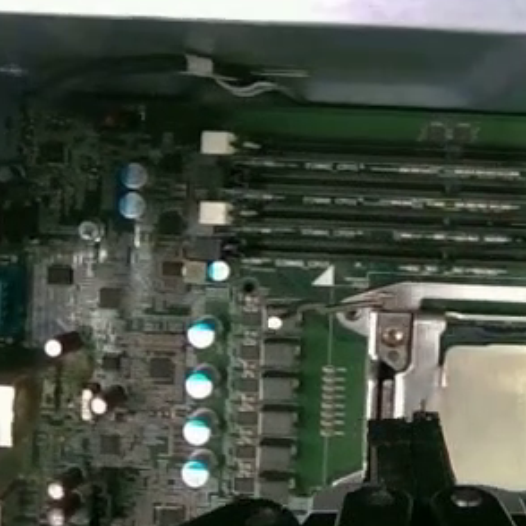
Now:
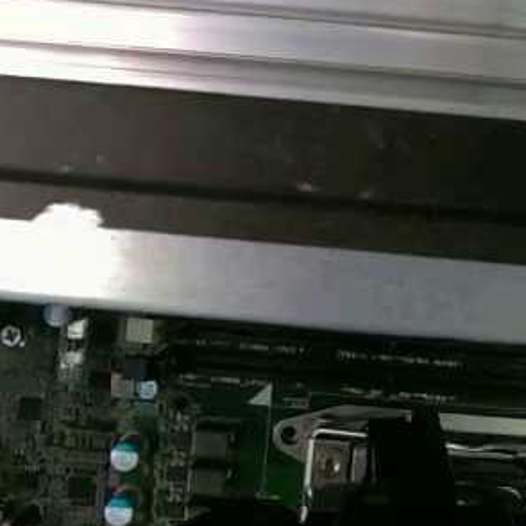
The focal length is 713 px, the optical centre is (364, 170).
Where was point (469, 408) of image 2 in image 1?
[518, 281]
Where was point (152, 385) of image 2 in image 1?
[224, 267]
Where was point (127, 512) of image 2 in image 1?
[208, 385]
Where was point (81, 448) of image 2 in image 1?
[159, 332]
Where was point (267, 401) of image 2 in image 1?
[330, 282]
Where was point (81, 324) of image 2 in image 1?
[153, 217]
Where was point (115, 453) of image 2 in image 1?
[192, 332]
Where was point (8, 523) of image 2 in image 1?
[98, 398]
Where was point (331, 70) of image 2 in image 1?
out of view
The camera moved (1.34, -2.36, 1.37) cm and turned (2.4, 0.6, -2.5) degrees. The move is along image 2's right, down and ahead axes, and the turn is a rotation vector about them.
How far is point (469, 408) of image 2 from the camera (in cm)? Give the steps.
Same point in image 1: (518, 281)
Lens distortion: small
Corrected for the turn = (518, 281) rotated by (-2.4, -0.6, 2.5) degrees = (506, 318)
Parallax in y = 318 - 408 = -90 px
Pixels from centre = 318 - 170 = 148 px
Depth = (focal length × move down - pixels from centre × move ahead) / parallax = (713 × (-2.36) - 148 × 1.37) / (-90) = (-1682.68 - 202.76) / (-90) = -1885.44 / (-90) = 20.9 cm
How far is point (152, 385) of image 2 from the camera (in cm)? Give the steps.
Same point in image 1: (224, 267)
Lens distortion: small
Corrected for the turn = (224, 267) rotated by (-2.4, -0.6, 2.5) degrees = (211, 291)
Parallax in y = 291 - 385 = -94 px
Pixels from centre = 291 - 170 = 121 px
Depth = (focal length × move down - pixels from centre × move ahead) / parallax = (713 × (-2.36) - 121 × 1.37) / (-94) = (-1682.68 - 165.77) / (-94) = -1848.45 / (-94) = 19.7 cm
